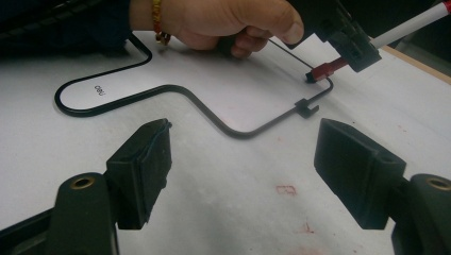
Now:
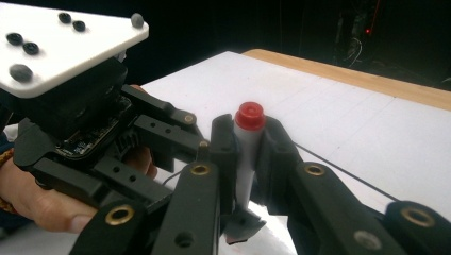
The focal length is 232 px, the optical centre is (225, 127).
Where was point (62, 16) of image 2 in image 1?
out of view
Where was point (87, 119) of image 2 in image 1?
out of view
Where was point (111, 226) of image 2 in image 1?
on the gripper
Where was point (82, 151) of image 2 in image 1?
out of view
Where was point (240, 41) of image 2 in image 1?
out of view
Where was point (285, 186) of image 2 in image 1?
on the gripper
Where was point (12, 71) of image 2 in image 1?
out of view
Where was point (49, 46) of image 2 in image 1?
out of view
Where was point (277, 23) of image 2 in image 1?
out of view
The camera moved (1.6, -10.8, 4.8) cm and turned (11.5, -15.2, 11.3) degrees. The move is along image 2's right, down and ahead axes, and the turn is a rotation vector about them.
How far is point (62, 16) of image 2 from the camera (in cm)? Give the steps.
Same point in image 1: out of view, so can't triangulate
Estimated depth ≈ 10.4 cm
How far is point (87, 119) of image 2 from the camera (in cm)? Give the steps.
Same point in image 1: out of view, so can't triangulate
Estimated depth ≈ 12.5 cm
